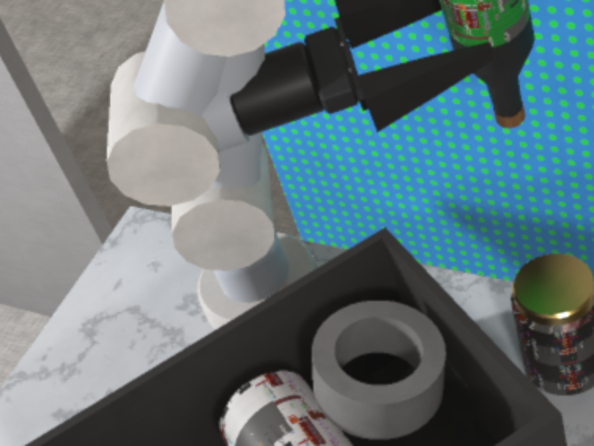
(1) Find the distance between the point at 328,240 and the camera. Tell me briefly.
Solution: Around 1.872 m.
(2) If I drew a straight line from the point at 224,423 to the point at 309,2, how long would it be? Tell me briefly.
Solution: They're about 0.624 m apart.
(3) What's the distance to the point at 224,423 from the camera position? Tell me briefly.
Solution: Looks like 1.067 m.
(4) What distance separates the point at 393,101 from the camera? Tell me briefly.
Solution: I'd say 1.042 m.
